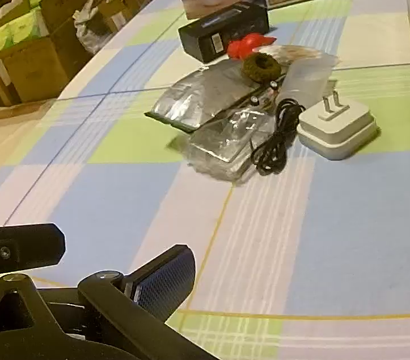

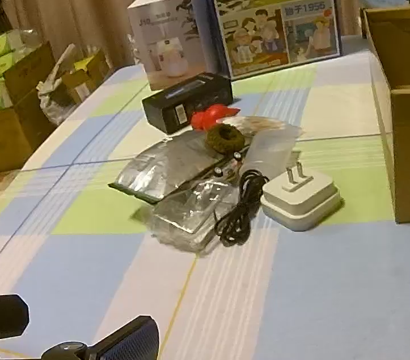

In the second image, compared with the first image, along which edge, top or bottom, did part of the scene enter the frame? Top.
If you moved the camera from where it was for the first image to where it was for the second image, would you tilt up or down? Up.
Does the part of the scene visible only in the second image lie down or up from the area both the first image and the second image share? Up.
